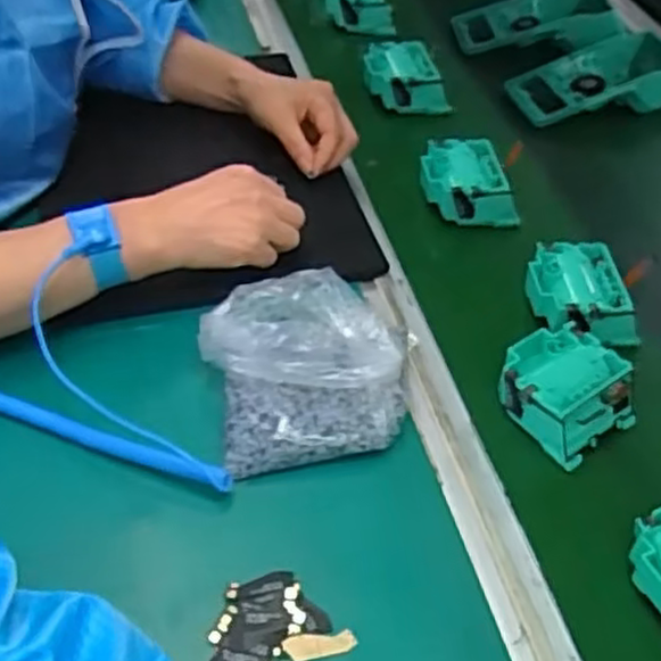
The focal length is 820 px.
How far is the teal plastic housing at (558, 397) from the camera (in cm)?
55.9
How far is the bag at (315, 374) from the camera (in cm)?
53.8
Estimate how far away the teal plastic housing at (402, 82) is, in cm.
84.3
